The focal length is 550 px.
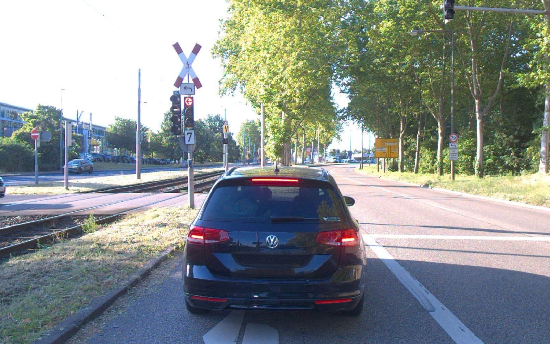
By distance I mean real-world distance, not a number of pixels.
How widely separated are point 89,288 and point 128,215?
9135 millimetres

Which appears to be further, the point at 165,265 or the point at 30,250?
the point at 30,250

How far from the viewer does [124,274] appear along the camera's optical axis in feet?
23.1

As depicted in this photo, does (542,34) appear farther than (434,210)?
Yes

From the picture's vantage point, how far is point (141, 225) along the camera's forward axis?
12013 millimetres

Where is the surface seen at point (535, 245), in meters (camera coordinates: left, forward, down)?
(-5.06, 10.54, 1.35)

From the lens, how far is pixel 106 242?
9.61m

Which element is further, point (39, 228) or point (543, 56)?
point (543, 56)

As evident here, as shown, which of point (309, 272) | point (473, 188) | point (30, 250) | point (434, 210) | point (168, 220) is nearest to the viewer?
point (309, 272)

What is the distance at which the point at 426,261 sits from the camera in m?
8.62

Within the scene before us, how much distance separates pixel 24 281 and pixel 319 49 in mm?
30685

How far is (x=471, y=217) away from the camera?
1604 centimetres

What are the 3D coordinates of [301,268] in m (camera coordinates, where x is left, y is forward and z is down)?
(-0.22, 4.71, 0.78)

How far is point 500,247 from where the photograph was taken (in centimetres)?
1020

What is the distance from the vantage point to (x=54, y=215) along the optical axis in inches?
610

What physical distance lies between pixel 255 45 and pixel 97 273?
34.2 metres

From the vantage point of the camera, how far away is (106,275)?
6884mm

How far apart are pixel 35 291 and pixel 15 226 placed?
7.40 m

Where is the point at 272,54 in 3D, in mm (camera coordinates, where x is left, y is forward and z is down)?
(133, 36465, -7395)

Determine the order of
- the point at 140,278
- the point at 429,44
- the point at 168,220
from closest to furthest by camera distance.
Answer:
the point at 140,278 → the point at 168,220 → the point at 429,44

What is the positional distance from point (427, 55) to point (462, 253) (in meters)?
41.2

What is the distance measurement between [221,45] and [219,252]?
55059 mm

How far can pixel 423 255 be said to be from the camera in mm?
9195
